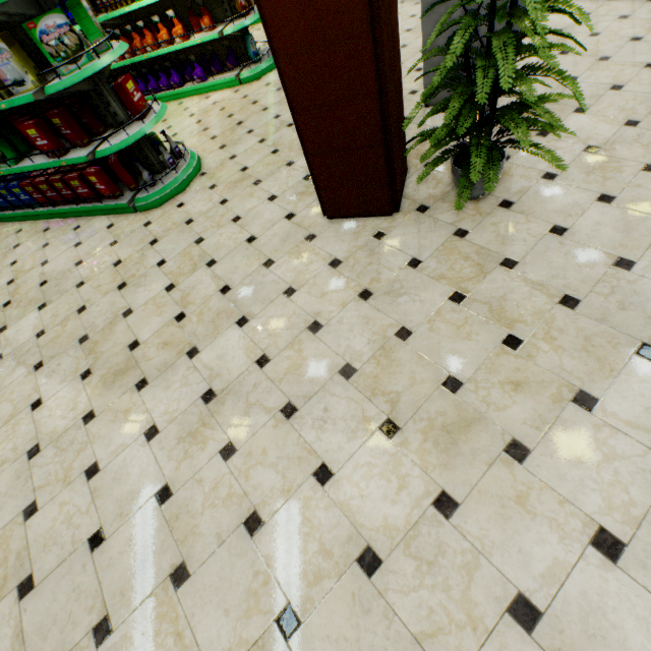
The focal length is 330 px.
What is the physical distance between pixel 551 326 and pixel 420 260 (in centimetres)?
95

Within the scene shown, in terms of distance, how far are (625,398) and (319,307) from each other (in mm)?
1803

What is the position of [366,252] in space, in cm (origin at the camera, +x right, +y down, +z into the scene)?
(33, -59, 264)

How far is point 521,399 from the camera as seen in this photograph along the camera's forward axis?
68.0 inches

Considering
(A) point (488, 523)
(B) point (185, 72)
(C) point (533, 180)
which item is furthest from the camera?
(B) point (185, 72)

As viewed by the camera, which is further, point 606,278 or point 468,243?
point 468,243

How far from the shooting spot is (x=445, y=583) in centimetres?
140

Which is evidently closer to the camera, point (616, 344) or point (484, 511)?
point (484, 511)

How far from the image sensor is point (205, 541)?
5.71 feet

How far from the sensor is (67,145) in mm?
3873

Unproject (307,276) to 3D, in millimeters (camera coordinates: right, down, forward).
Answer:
(-146, -403, 2662)

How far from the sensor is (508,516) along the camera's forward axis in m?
1.47

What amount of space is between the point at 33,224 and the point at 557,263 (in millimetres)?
6423

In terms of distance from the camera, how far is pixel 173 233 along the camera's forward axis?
358 cm

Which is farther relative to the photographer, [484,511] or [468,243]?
[468,243]

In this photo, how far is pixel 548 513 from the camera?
1.44 metres

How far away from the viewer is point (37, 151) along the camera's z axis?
161 inches

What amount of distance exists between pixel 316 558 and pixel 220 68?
751 cm

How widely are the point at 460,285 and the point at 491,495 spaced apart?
1290mm

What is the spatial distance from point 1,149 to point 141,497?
14.9 ft

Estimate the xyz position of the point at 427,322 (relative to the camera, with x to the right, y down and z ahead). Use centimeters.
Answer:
(67, -2, 213)

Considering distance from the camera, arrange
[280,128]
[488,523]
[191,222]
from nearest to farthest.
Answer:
[488,523] → [191,222] → [280,128]

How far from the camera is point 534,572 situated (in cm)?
135
